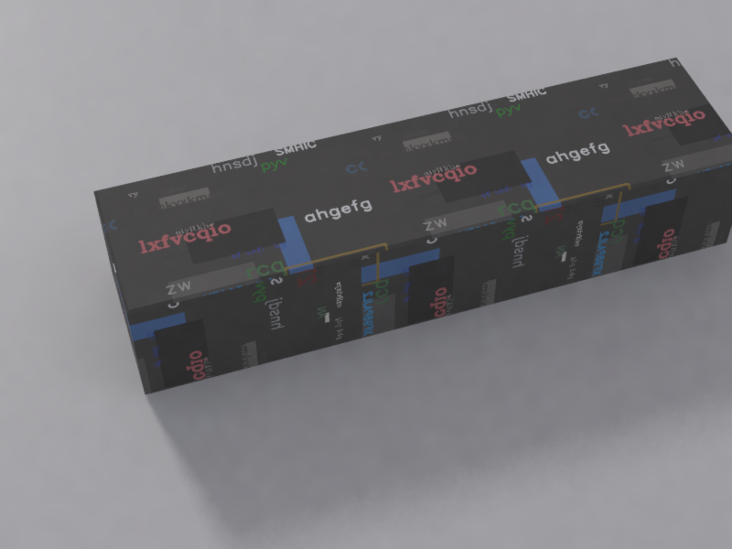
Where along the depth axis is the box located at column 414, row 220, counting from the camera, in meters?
Measured from the camera, the box located at column 414, row 220 is 0.369 meters away.
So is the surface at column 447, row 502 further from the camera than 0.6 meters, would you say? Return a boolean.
false
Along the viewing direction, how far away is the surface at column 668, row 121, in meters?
From where the picture was taken, the surface at column 668, row 121 is about 0.394 meters away.
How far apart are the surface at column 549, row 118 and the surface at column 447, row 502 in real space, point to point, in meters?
A string stretched from the surface at column 549, row 118 to the surface at column 447, row 502 would measure 0.117 meters.
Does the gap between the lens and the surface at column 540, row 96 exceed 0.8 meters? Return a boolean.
false
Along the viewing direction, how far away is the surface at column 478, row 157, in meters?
From the viewpoint of this photo, the surface at column 478, row 157 is 0.385 meters away.
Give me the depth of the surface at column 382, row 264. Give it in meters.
Looking through the camera, the surface at column 382, row 264 is about 0.367 meters away.
